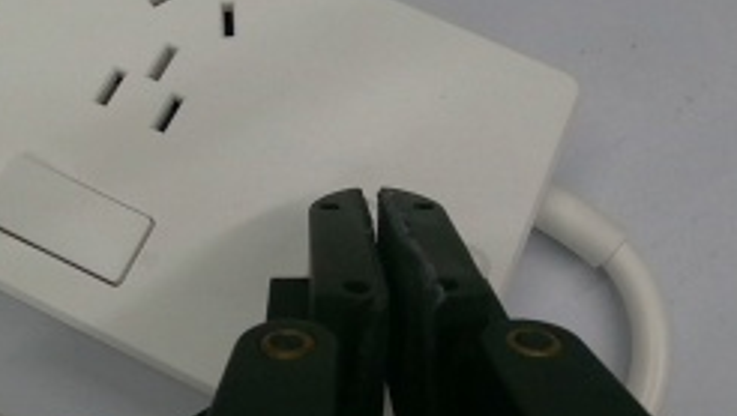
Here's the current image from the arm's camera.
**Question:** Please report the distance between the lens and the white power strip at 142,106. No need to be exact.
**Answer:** 123 mm.

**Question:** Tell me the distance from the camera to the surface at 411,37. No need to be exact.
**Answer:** 133 mm.

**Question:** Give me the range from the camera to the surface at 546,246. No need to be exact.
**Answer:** 147 mm.

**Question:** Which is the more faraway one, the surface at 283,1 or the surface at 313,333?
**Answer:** The surface at 283,1.

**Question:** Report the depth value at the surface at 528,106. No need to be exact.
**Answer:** 130 mm.

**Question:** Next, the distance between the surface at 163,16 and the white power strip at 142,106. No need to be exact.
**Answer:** 20 mm.

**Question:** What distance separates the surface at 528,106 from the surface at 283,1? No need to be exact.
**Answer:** 54 mm.

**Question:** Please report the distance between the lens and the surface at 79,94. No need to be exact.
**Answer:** 123 mm.

